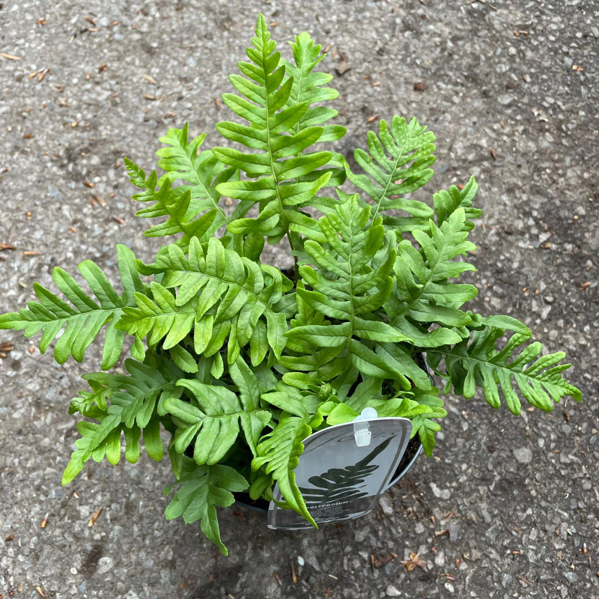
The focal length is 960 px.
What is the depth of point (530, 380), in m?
0.734
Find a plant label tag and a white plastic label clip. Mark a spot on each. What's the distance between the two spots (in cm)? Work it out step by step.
Plant label tag: at (344, 470), depth ~ 69.1 cm
White plastic label clip: at (363, 427), depth ~ 63.7 cm
Difference in the image plane ~ 4.0 cm
Depth difference = 69.1 - 63.7 = 5.4 cm
Distance = sqrt(difference in the image plane**2 + depth difference**2) = sqrt(4.0**2 + 5.4**2) = 6.7 cm
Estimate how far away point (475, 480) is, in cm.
92.2
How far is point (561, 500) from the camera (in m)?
0.917
